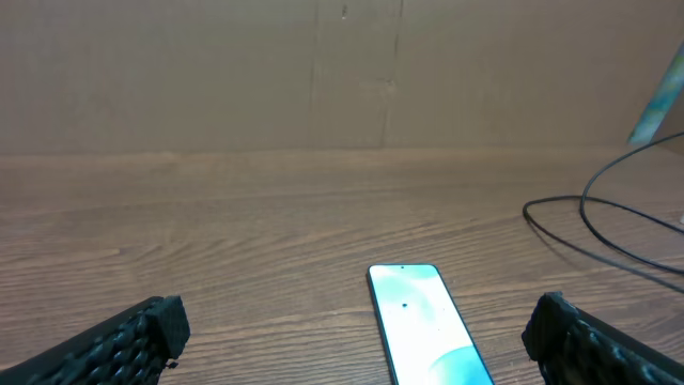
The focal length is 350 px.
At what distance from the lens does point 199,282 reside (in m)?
0.327

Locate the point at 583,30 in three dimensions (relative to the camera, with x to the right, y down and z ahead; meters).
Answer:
(0.471, -0.320, 0.673)

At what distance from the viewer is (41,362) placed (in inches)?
2.38

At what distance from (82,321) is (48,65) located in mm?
391

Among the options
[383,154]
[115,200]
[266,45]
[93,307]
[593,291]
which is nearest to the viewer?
[93,307]

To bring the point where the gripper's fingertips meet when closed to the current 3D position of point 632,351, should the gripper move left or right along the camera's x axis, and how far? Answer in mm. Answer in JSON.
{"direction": "right", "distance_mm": 54}

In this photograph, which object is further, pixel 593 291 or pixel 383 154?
pixel 383 154

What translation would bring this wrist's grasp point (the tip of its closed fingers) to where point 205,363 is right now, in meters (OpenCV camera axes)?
(-0.102, 0.094, 0.164)

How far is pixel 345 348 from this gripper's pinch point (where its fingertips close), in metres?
0.209

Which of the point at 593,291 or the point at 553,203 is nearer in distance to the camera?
the point at 593,291

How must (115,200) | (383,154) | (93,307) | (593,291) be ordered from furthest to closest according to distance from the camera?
(383,154), (115,200), (593,291), (93,307)

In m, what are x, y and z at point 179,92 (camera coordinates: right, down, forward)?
(-0.253, -0.156, 0.534)

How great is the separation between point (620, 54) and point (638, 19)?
6.5 centimetres

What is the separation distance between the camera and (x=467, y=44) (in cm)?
62.5

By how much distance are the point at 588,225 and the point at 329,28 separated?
486 mm

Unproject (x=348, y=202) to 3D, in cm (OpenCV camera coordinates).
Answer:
(0.8, 1.2, 48.2)

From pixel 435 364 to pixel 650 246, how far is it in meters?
0.393

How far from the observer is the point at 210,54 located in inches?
20.49

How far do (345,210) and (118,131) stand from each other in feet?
1.245

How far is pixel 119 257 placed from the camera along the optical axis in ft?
1.137

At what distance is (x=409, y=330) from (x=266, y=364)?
120 mm

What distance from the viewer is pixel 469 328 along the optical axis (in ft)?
1.022

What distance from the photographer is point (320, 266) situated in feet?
1.195

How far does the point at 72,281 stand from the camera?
313 millimetres

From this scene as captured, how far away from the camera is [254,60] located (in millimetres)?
542

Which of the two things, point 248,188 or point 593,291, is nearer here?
point 593,291

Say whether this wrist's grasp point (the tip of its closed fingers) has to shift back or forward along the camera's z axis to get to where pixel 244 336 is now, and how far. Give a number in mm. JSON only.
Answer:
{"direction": "forward", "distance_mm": 187}
